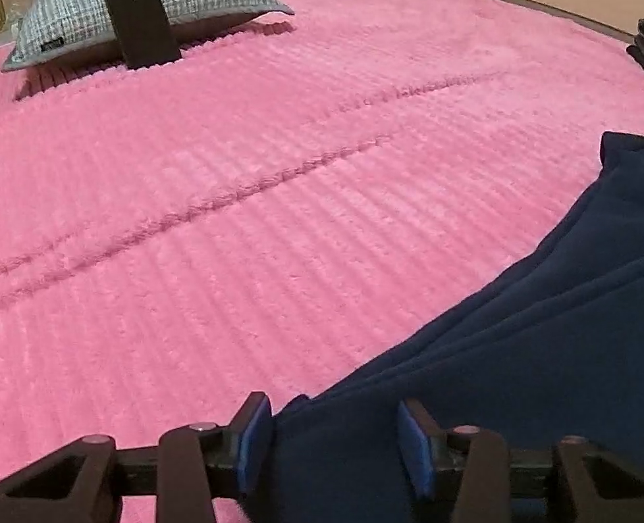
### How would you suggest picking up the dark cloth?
Pinch a raised fold or edge of the cloth gently and lift it slowly so it doesn't drag the cover beneath.

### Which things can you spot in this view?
I can see a pink ribbed cover, a dark navy cloth, a patterned grey cushion and the gripper's dark fingers.

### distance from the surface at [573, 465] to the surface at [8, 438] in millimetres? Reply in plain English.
roughly 227 mm

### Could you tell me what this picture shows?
A two-fingered gripper is over a piece of dark navy fabric lying on a ribbed, plush pink cover, with a patterned cushion near the top left.

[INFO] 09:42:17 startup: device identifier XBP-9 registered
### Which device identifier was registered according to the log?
The log gives the device identifier as XBP-9.

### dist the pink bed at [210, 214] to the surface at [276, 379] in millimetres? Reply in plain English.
Somewhere around 157 mm.

